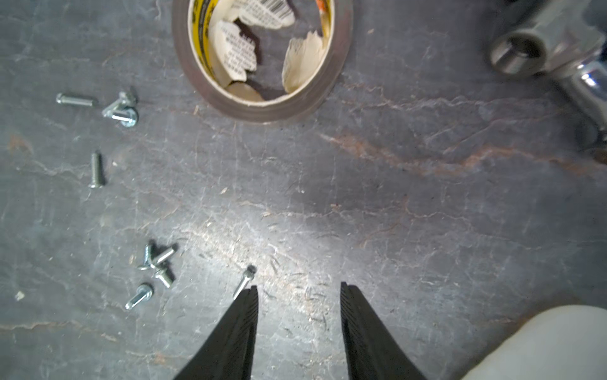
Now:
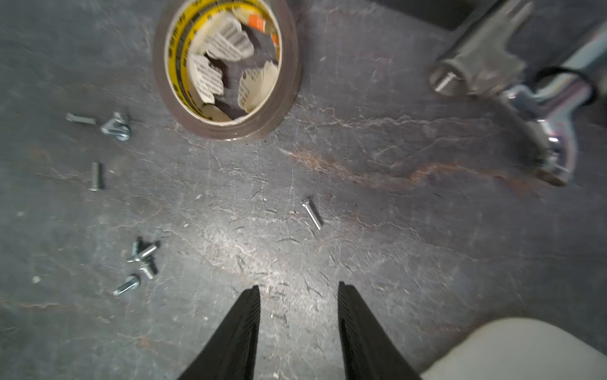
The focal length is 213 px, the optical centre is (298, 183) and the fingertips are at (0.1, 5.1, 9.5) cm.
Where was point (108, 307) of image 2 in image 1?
[114, 322]
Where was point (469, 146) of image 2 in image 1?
[526, 129]
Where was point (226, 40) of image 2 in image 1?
[262, 5]
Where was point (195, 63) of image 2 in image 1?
[223, 32]
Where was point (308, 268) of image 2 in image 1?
[351, 266]
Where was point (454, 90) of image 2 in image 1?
[521, 66]
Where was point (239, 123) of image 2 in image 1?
[281, 103]
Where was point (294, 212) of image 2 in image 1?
[336, 205]
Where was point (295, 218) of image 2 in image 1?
[337, 211]
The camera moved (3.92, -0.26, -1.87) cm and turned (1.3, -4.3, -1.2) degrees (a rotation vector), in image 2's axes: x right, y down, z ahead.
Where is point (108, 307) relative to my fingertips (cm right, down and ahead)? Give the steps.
Match in image 1: (114, 322)
Lens distortion: small
With the camera's turn undone = (114, 322) rotated by (-1.3, 4.3, 1.2) degrees = (135, 317)
Parallax in x = 135 - 108 = 27 px
Pixels from centre = 135 - 298 = -163 px
Depth = (focal length * move right - pixels from centre * move ahead) / parallax = (213 * 3.92 - (-163) * (-1.87)) / 27 = (834.96 - 304.81) / 27 = 530.15 / 27 = 19.6 cm
Right of the camera: about -17.6 cm
Down from the camera: about 10.6 cm
Offset = (right, down, depth) - fingertips = (-17.6, 10.6, 19.6) - (0.1, 5.1, 9.5) = (-17.7, 5.5, 10.1) cm
If I closed now, would that point be between the fingertips? no
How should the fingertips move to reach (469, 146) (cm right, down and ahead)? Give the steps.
Match in image 1: (526, 129)
Lens distortion: small
With the camera's turn undone = (526, 129) rotated by (-1.3, 4.3, 1.2) degrees = (563, 135)
Parallax in x = 563 - 469 = 94 px
Pixels from centre = 563 - 298 = 265 px
Depth = (focal length * move right - pixels from centre * move ahead) / parallax = (213 * 3.92 - 265 * (-1.87)) / 94 = (834.96 - (-495.55)) / 94 = 1330.51 / 94 = 14.2 cm
Right of the camera: about 11.5 cm
Down from the camera: about -2.3 cm
Offset = (right, down, depth) - fingertips = (11.5, -2.3, 14.2) - (0.1, 5.1, 9.5) = (11.4, -7.4, 4.7) cm
If I closed now, would that point be between the fingertips? no
